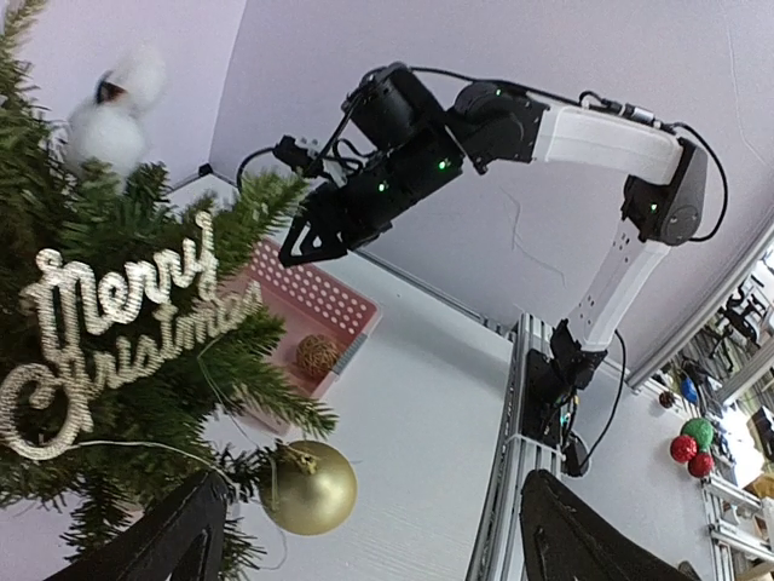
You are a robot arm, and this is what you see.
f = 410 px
Operator: With view-space z negative in front of the camera, would the gold bauble at pixel x=311, y=487 or the fluffy white ornament at pixel x=115, y=115 have a z of smaller magnitude? Answer the gold bauble at pixel x=311, y=487 or the fluffy white ornament at pixel x=115, y=115.
Robot: The fluffy white ornament.
Operator: If you removed whichever of the gold bauble at pixel x=311, y=487 or the fluffy white ornament at pixel x=115, y=115 is further left in the image, which would remain?
Robot: The gold bauble.
Operator: If a person looks straight into the lens, is the fluffy white ornament at pixel x=115, y=115 on their left side relative to the gold bauble at pixel x=311, y=487?
Robot: No.
